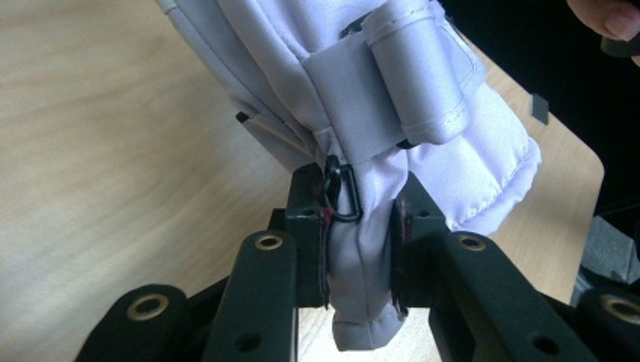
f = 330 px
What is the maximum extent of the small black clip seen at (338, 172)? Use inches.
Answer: 0.7 in
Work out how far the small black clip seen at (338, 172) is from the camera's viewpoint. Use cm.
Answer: 8.4 cm
